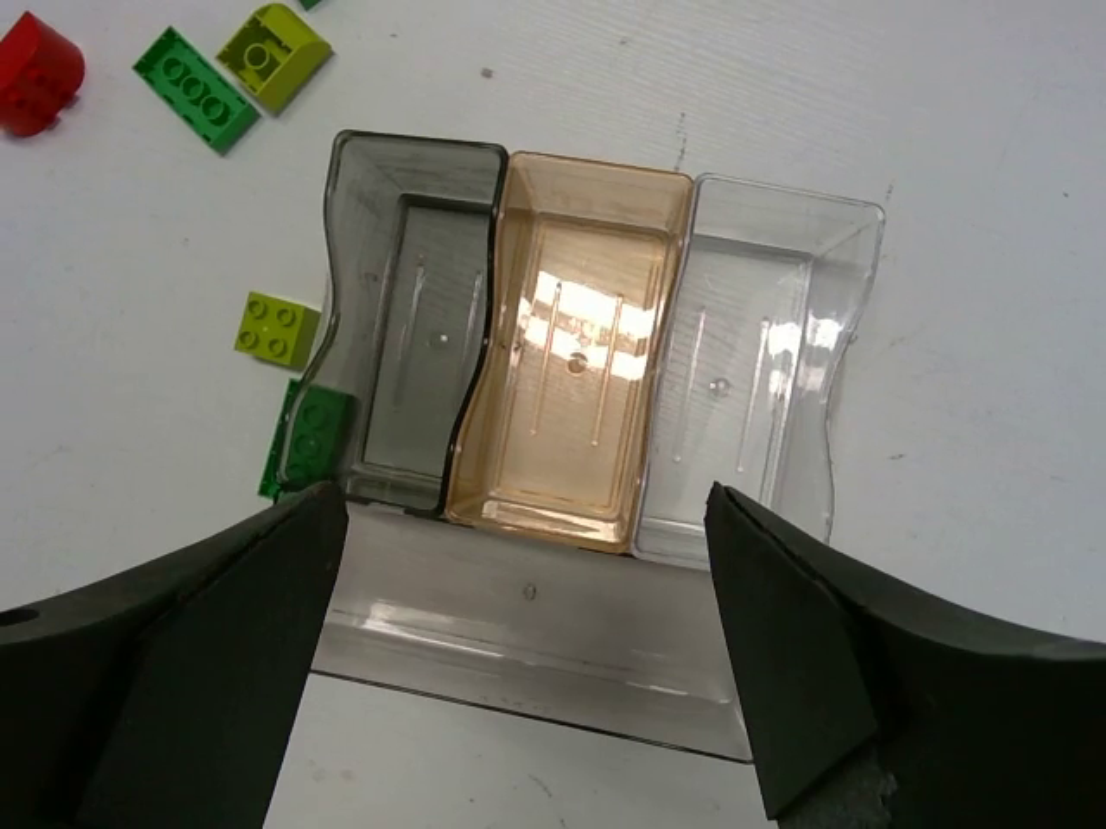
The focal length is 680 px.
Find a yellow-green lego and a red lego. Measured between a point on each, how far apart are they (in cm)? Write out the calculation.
Yellow-green lego: pixel (279, 329), depth ≈ 34.3 cm
Red lego: pixel (40, 61), depth ≈ 35.1 cm
Offset across the image ≈ 19.1 cm
Depth offset = 35.1 - 34.3 = 0.8 cm
Total distance = √(offset across the image² + depth offset²) = √(19.1² + 0.8²) = 19.1 cm
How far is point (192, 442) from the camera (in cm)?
36.6
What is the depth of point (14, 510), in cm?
37.4
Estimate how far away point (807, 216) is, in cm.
29.2
